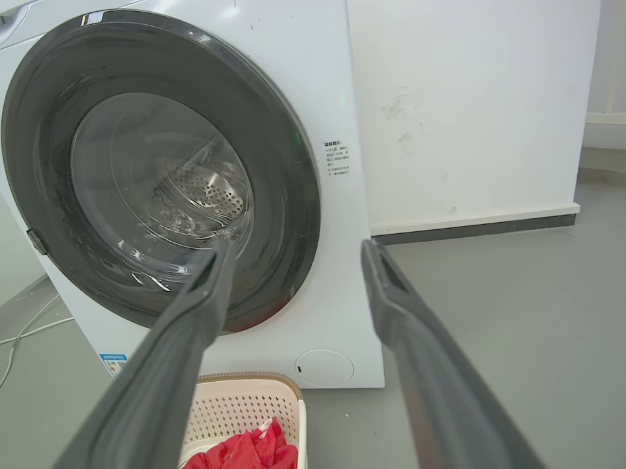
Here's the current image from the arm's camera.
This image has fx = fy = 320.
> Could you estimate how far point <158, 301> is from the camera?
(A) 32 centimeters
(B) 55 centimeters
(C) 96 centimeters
B
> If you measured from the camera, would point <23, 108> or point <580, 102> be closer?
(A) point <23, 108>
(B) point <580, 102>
A
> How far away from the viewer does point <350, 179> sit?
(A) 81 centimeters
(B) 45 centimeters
B
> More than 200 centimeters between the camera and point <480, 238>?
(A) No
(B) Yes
A
